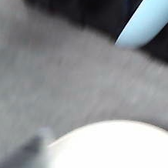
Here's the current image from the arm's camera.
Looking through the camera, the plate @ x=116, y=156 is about 0.340 m away.
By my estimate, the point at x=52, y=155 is 0.344 m from the camera.
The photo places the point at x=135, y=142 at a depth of 0.334 m.
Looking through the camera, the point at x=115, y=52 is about 0.407 m away.
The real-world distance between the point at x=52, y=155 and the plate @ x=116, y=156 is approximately 0.062 m.
